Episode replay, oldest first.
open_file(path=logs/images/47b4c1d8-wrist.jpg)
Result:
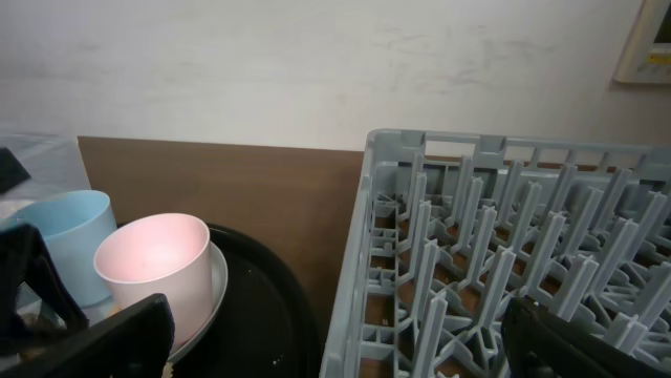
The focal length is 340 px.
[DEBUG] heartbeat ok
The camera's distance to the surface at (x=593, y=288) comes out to 30.5 centimeters.
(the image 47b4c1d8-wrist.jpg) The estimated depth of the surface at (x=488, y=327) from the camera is 26.8 centimeters.
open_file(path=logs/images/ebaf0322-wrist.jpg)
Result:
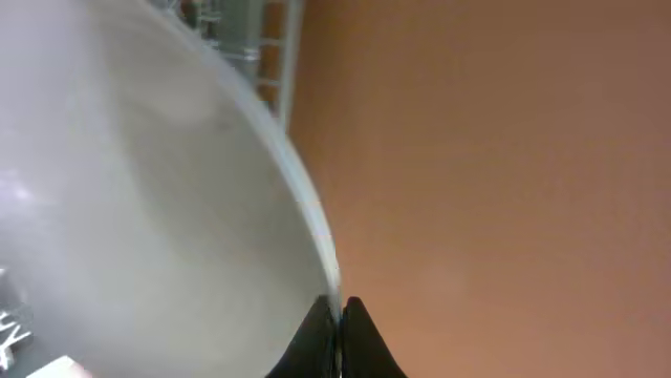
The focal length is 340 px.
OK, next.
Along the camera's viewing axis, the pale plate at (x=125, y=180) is 14.4 centimeters out.
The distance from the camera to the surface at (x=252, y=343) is 14.0 centimeters.
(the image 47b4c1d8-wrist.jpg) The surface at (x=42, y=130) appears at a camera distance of 69.6 centimeters.
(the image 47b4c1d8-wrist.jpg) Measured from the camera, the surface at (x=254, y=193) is 49.3 centimeters away.
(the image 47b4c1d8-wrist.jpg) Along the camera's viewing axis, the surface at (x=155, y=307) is 8.7 centimeters out.
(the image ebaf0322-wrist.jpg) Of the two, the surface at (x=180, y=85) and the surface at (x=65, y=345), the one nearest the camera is the surface at (x=180, y=85).
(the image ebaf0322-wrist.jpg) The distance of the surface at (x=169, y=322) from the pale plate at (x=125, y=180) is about 6.6 centimeters.
